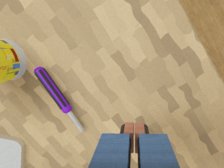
- Going 1.9 inches along the direction the fingers point: short of the screwdriver still?
A. Yes
B. No
- A. Yes
- Calculate the end-effector-frame translation, excluding approach, that aligns the gripper with the screwdriver.
A. 5 inches right and 0 inches up
B. 5 inches left and 0 inches up
- B. 5 inches left and 0 inches up
- In gripper-forward terms, how far away is the tray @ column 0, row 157 from the tips?
A. 8 inches
B. 2 inches
C. 4 inches
- C. 4 inches
- How far must the end effector travel sideways and vertically to aim directly at the tray?
A. 10 inches left and 4 inches up
B. 10 inches right and 4 inches up
C. 10 inches right and 4 inches down
D. 10 inches left and 4 inches down
- D. 10 inches left and 4 inches down
